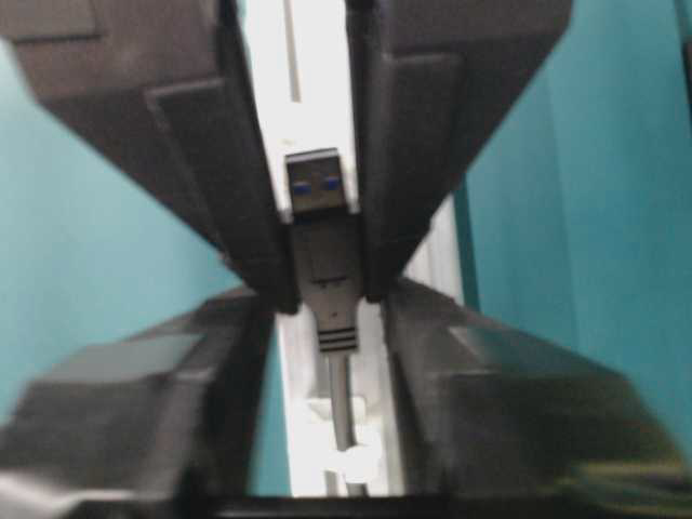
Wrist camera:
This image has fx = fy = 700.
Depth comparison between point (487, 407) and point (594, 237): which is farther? point (594, 237)
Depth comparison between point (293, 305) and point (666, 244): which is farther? point (666, 244)
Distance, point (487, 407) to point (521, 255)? around 174 millimeters
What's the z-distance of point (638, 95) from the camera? around 251 millimeters
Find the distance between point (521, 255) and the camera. around 248 millimeters
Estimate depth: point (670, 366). around 248 millimeters
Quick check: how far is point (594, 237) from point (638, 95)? around 53 millimeters
